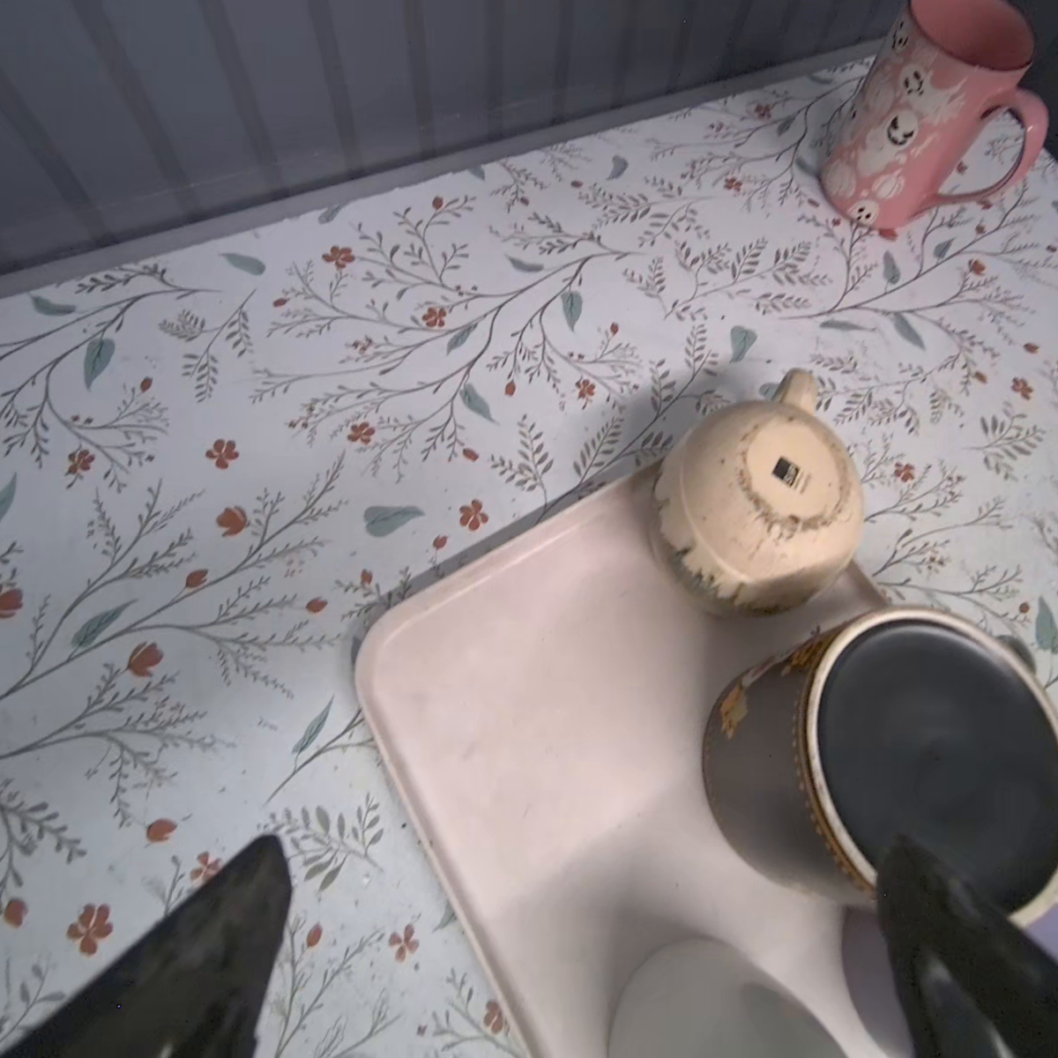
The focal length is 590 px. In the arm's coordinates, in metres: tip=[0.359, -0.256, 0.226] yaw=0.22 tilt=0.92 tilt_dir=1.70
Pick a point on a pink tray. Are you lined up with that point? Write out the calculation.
Pink tray: pixel (513, 734)
Where the gripper would land if it went straight down: (527, 842)
Offset right in the image ≈ -0.009 m
Offset up in the image ≈ 0.046 m
Image right, in the arm's axes = (cos(yaw), sin(yaw)) = (cos(0.22), sin(0.22)) = (0.976, 0.218)
Image up, in the arm's axes = (-sin(yaw), cos(yaw)) = (-0.218, 0.976)
Move = offset right * image right + offset up * image up = -0.009 * (0.976, 0.218) + 0.046 * (-0.218, 0.976) = (-0.019, 0.043) m
New position = tip + move = (0.359, -0.256) + (-0.019, 0.043) = (0.340, -0.213) m
Length of the move = sqrt((-0.019)^2 + 0.043^2) = 0.047 m
Lined up (within 0.02 m)? 0.047 >= 0.02, so no
